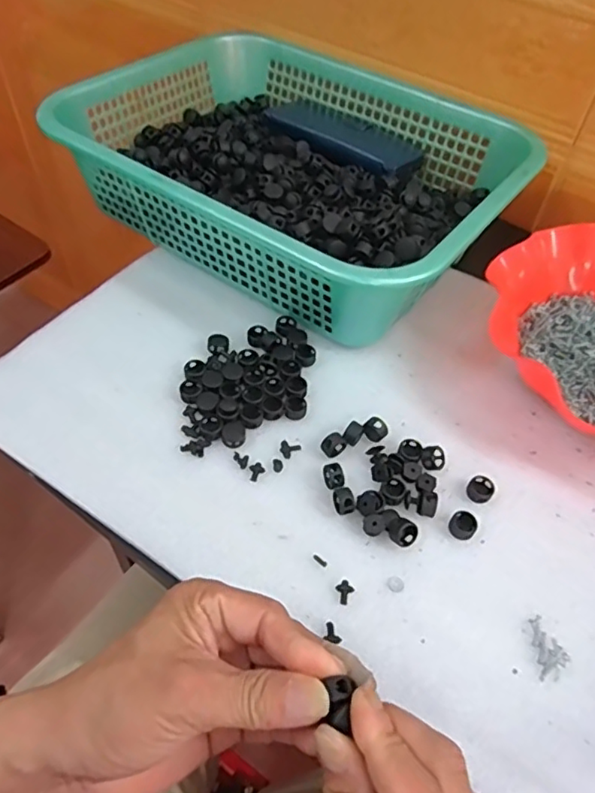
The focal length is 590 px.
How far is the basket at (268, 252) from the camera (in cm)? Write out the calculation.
Opposite edges: (60, 89), (429, 288)
Physical size ~ 39.2 cm
Size in pixels = sqrt((429 - 60)**2 + (288 - 89)**2) = 419 px
Depth = focal length * physical size / size in pixels = 590 * 39.2 / 419 = 55.2 cm
